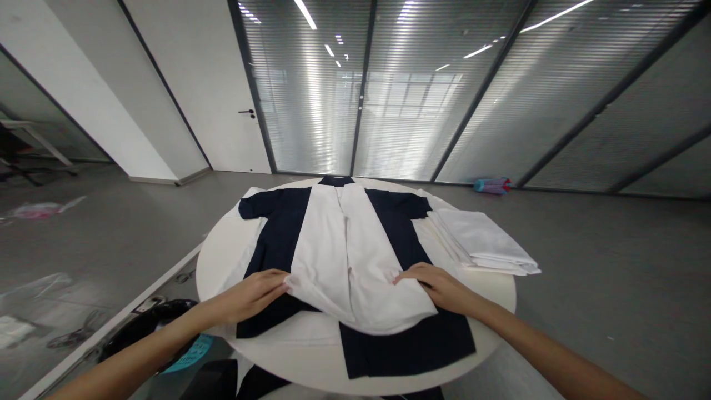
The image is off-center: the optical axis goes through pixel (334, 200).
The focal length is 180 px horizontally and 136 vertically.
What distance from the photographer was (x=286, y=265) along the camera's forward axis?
1.313 feet

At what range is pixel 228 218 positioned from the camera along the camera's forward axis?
55.8 centimetres

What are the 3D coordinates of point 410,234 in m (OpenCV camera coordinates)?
(0.218, 0.129, 0.505)

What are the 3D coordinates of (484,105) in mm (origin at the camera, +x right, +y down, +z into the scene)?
(1953, -1639, 2289)

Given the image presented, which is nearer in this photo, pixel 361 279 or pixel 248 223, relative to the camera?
pixel 361 279

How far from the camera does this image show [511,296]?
346 mm

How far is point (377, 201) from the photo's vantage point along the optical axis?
0.644 metres

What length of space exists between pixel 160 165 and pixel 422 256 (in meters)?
2.888

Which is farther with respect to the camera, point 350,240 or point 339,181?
point 339,181

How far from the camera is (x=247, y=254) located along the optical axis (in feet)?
1.414

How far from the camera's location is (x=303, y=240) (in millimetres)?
463

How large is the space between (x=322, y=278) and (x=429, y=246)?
0.972 feet

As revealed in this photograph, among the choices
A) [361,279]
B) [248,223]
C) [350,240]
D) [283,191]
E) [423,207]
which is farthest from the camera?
[283,191]

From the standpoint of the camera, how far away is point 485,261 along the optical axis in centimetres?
37.2

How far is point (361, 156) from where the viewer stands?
4535 millimetres

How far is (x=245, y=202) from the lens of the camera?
0.627 m

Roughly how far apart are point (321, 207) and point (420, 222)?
0.320 meters

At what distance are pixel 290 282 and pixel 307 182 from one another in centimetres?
54.9

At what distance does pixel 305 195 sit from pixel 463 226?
19.80 inches

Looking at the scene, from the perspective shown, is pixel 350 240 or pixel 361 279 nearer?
pixel 361 279

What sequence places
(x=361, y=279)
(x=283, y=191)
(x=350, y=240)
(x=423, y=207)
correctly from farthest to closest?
(x=283, y=191) → (x=423, y=207) → (x=350, y=240) → (x=361, y=279)

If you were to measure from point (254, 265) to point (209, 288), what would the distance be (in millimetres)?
95

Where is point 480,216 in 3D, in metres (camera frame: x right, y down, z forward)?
(0.416, 0.061, 0.500)
